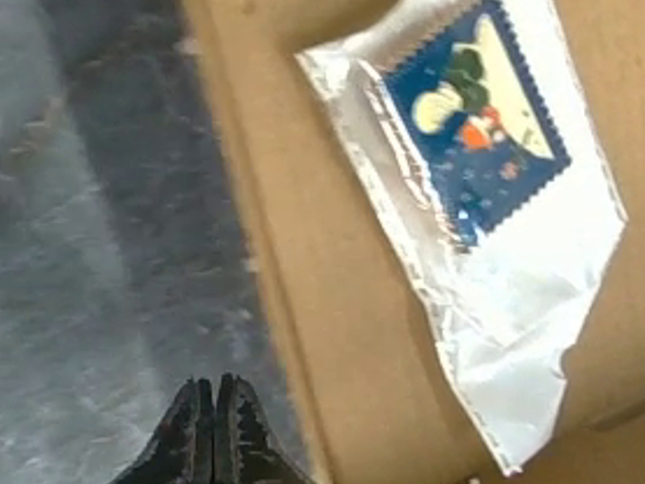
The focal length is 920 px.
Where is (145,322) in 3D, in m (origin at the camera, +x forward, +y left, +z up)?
(0.166, 0.033, -0.015)

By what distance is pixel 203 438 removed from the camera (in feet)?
0.395

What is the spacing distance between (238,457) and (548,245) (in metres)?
0.094

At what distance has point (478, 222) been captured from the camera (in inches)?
6.75

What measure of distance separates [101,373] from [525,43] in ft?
0.320

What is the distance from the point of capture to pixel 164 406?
0.172 meters

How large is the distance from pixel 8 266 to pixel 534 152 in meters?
0.098

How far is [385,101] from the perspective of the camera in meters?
0.159

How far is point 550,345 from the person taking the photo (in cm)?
18.9

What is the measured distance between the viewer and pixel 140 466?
10.4 cm

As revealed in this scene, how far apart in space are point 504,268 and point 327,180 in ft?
0.128

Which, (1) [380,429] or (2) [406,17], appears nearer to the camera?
(2) [406,17]

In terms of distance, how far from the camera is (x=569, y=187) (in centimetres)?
18.0

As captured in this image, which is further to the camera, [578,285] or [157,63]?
[578,285]

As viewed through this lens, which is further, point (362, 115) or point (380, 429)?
point (380, 429)

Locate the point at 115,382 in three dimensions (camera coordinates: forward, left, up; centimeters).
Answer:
(16.7, 3.9, -2.6)

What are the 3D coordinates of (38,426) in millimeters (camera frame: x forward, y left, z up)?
(164, 53, -34)

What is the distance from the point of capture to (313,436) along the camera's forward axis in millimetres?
178

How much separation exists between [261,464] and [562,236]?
0.097m

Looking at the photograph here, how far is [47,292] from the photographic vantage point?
0.518 feet
